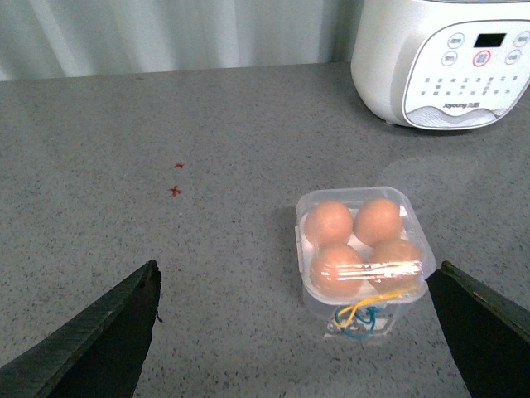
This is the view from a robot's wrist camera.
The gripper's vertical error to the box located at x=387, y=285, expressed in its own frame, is 4.2 in down.
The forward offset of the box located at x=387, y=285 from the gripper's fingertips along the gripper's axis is 4.2 in.
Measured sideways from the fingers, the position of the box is 3.3 in right.
